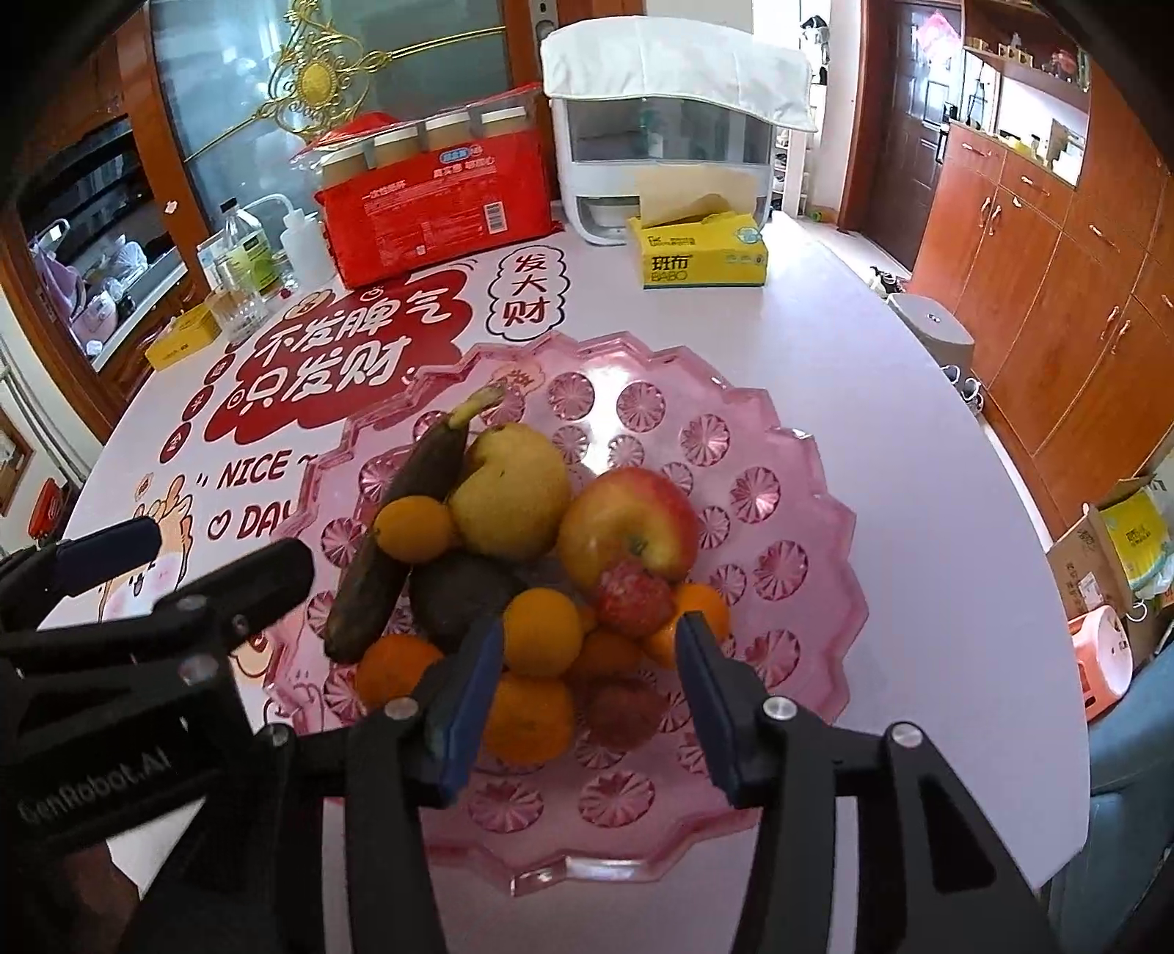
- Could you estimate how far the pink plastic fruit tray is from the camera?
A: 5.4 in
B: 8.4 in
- A
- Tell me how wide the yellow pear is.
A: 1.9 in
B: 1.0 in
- A
